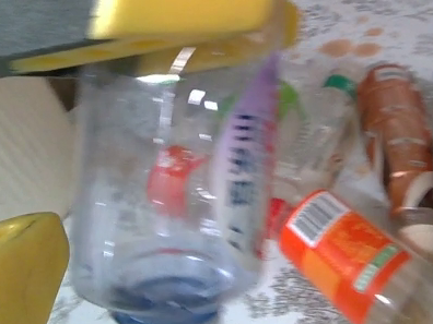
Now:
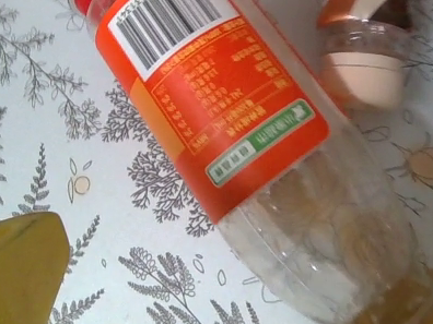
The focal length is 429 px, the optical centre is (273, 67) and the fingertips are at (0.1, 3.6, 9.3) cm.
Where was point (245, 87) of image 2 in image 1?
[363, 240]
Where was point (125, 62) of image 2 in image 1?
[298, 242]
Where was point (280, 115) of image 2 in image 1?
[383, 250]
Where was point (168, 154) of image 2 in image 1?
[326, 292]
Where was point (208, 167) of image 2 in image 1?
[353, 282]
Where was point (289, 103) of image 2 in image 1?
[386, 244]
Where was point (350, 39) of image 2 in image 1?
[408, 219]
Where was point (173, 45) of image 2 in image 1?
[323, 226]
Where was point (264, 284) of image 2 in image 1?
out of view
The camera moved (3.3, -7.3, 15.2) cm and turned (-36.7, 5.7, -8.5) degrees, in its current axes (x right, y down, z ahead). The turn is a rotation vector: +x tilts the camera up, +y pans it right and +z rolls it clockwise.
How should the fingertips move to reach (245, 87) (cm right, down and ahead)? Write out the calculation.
Match in image 1: (363, 240)
Lens distortion: small
Without the rotation = (363, 240) rotated by (36.7, -5.7, 8.5) degrees = (310, -38)
Disparity in y = -38 − 87 = -125 px
Pixels from centre = -38 − 67 = -105 px
Depth = (focal length × move down − pixels from centre × move ahead) ÷ disparity = (429 × (-7.3) − (-105) × 15.2) ÷ (-125) = (-3131.7 − (-1596)) ÷ (-125) = -1535.7 ÷ (-125) = 12.3 cm
Right of the camera = (x − centre x) × depth ÷ focal length = (245 − 273) × 12.3 ÷ 429 = -0.8 cm
Down from the camera = (y − centre y) × depth ÷ focal length = (87 − 67) × 12.3 ÷ 429 = 0.6 cm
From the fingertips = (right, down, depth) − fingertips = (-0.8, 0.6, 12.3) − (0.1, 3.6, 9.3) = (-0.9, -3.0, 3.0) cm
Would closing now pinch that exact spot? no
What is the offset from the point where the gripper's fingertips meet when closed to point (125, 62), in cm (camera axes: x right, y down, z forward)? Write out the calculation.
Match in image 1: (298, 242)
Lens distortion: small
Without the rotation = (298, 242) rotated by (36.7, -5.7, 8.5) degrees = (249, -45)
Disparity in x = 249 − 125 = 124 px
Pixels from centre = 249 − 273 = -24 px
Depth = (focal length × move right − pixels from centre × move ahead) ÷ disparity = (429 × 3.3 − (-24) × 15.2) ÷ 124 = (1415.7 − (-364.8)) ÷ 124 = 1780.5 ÷ 124 = 14.4 cm
Right of the camera = (x − centre x) × depth ÷ focal length = (125 − 273) × 14.4 ÷ 429 = -5.0 cm
Down from the camera = (y − centre y) × depth ÷ focal length = (62 − 67) × 14.4 ÷ 429 = -0.2 cm
From the fingertips = (right, down, depth) − fingertips = (-5.0, -0.2, 14.4) − (0.1, 3.6, 9.3) = (-5.1, -3.8, 5.1) cm
Would closing now pinch that exact spot? no
